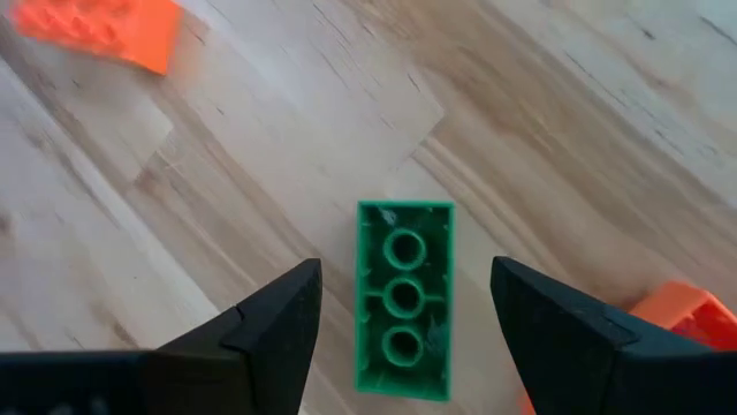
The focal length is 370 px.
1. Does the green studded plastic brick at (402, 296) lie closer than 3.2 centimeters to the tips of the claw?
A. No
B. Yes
B
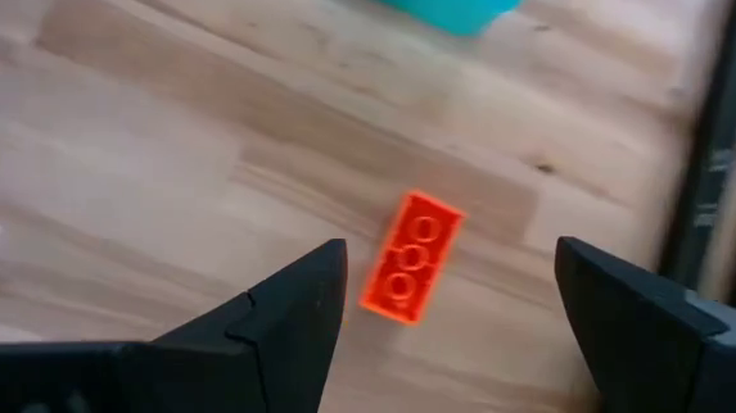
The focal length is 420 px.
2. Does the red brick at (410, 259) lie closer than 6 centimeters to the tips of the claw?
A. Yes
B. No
B
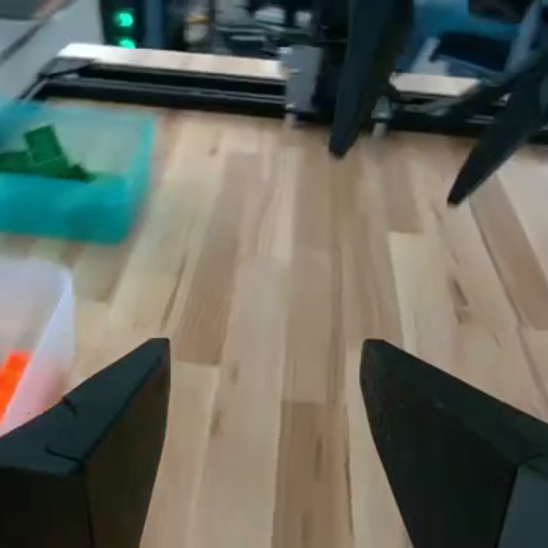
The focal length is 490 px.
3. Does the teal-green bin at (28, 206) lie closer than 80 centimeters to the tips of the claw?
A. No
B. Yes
B
